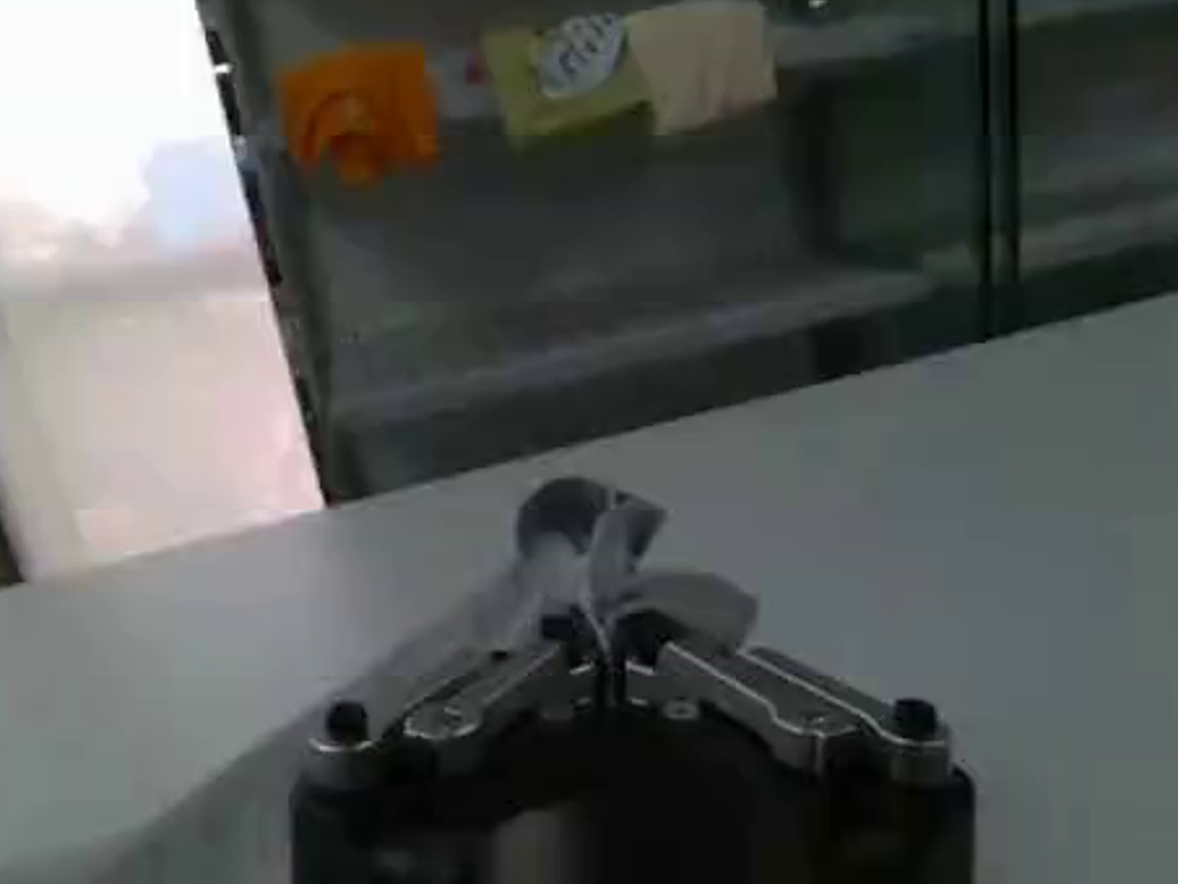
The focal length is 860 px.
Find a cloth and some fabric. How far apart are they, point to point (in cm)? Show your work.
Cloth: at (700, 50), depth ~ 111.2 cm
Fabric: at (539, 115), depth ~ 106.7 cm
Difference in the image plane ~ 23.2 cm
Depth difference = 111.2 - 106.7 = 4.5 cm
Distance = sqrt(difference in the image plane**2 + depth difference**2) = sqrt(23.2**2 + 4.5**2) = 23.6 cm
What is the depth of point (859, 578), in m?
0.410
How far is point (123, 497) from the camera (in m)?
1.673
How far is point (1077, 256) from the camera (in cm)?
134.2
